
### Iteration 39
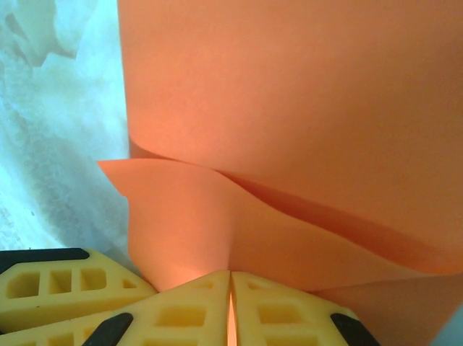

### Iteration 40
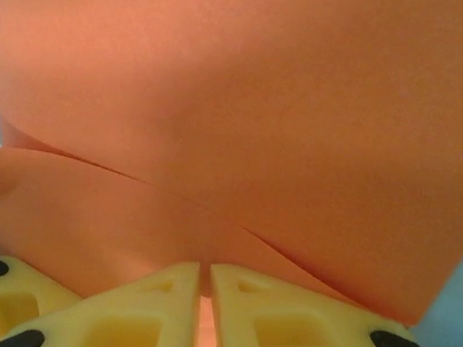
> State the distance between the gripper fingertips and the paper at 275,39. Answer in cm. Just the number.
5.6
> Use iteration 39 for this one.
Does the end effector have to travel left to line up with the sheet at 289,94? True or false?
False.
